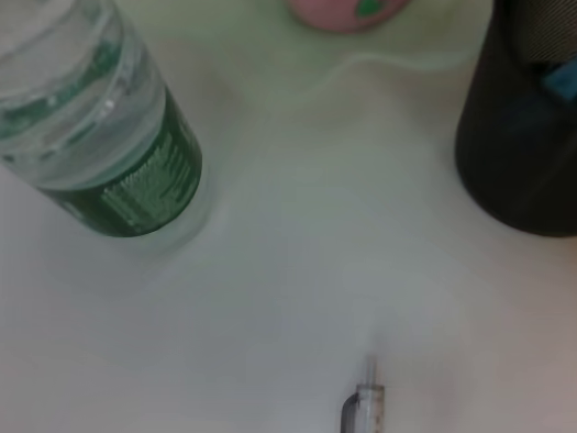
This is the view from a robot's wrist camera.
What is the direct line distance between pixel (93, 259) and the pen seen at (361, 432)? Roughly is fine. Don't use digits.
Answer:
Fourteen centimetres.
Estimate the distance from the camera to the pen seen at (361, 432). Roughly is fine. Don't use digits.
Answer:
Twenty-five centimetres.
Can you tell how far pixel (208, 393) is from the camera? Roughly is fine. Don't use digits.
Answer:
Twenty-seven centimetres.
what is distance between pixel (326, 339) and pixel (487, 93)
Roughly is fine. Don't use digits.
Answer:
Eleven centimetres.
